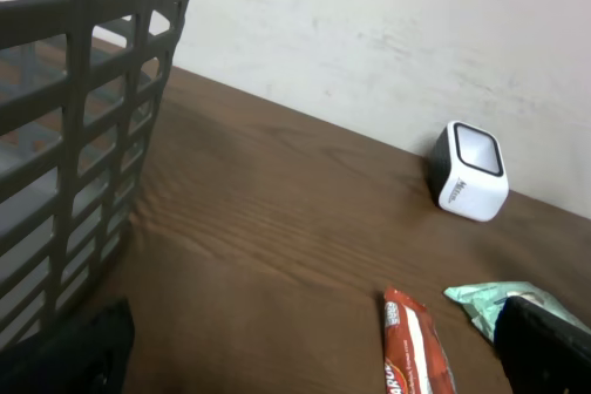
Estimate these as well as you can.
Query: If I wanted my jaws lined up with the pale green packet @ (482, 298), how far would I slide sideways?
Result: right by 16 centimeters
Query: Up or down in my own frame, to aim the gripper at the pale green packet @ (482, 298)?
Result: down
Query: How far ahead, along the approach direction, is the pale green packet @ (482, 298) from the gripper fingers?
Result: about 20 centimeters
